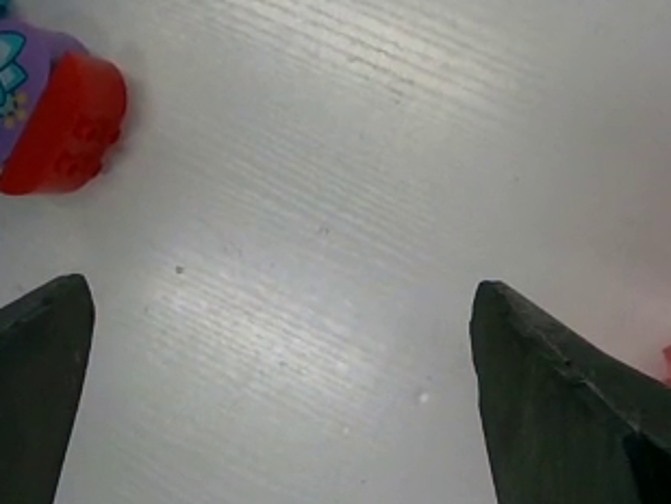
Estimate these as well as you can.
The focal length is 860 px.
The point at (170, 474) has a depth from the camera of 35 cm.
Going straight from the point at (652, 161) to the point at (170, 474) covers 22 cm.
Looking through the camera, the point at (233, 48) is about 33 cm away.
